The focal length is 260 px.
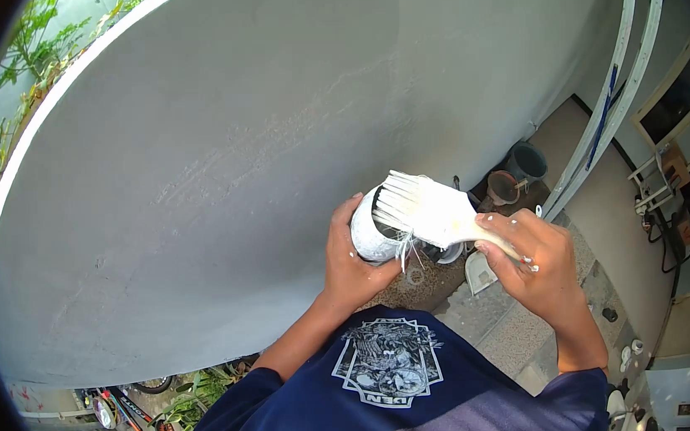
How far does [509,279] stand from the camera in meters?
0.215

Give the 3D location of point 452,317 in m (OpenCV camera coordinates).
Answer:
(0.663, 0.640, 1.417)

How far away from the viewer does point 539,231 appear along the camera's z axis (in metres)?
0.182

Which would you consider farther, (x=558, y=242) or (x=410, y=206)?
(x=410, y=206)

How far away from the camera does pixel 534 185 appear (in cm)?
171.9

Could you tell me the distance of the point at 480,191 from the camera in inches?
63.64

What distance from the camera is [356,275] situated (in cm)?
31.8

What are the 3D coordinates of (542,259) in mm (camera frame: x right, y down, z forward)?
(172, 39, 174)

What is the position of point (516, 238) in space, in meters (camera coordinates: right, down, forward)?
(0.149, 0.020, 0.189)

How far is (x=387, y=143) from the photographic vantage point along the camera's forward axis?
405mm

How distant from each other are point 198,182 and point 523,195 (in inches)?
75.73

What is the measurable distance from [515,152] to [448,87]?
1557 millimetres

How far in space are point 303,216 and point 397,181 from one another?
0.217 meters

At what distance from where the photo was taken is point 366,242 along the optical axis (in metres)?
0.285

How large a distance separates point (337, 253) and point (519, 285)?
215mm

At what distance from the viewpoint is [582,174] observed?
2.968 feet

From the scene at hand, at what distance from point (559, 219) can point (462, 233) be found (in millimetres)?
2041

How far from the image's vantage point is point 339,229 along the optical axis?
1.012ft

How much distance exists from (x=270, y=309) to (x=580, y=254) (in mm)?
2303
